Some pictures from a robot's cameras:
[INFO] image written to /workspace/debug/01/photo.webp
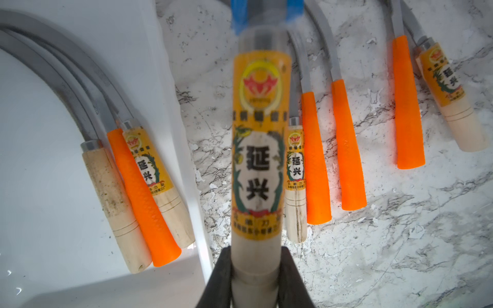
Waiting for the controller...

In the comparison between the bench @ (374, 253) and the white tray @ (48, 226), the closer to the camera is the white tray.
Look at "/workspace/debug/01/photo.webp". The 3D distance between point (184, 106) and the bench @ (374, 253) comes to 31.3cm.
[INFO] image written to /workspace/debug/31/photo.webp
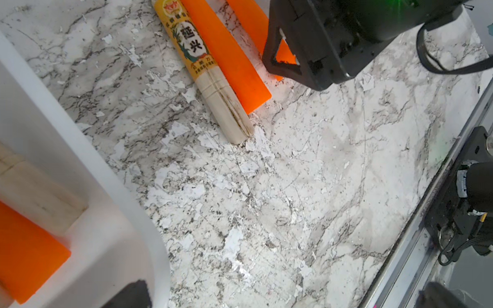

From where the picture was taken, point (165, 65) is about 23.7cm away.
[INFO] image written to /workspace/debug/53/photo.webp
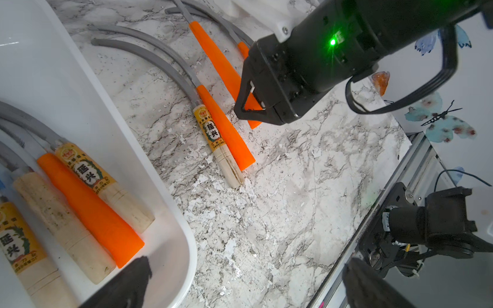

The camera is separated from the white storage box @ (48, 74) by 24.3cm.
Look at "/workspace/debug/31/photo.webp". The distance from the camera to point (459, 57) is 40.3cm.
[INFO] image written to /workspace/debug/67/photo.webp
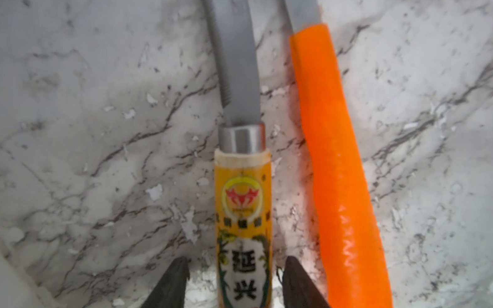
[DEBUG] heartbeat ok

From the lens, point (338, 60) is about 8.7cm away.
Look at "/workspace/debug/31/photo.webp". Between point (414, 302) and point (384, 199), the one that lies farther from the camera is point (384, 199).
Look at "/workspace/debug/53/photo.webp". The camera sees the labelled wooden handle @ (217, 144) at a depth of 29.3cm.
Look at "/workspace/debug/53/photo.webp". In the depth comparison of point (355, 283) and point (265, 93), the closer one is point (355, 283).
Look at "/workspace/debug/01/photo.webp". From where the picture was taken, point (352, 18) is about 19.5cm away.
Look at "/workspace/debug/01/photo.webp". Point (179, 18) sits 17.6cm from the camera.
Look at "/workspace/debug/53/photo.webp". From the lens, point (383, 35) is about 10.6cm away.
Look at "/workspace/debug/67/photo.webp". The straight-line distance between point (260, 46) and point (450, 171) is 10.7cm.
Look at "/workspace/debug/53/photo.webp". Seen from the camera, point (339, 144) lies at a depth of 42.8cm.
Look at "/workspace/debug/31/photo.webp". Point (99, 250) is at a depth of 20.7cm.
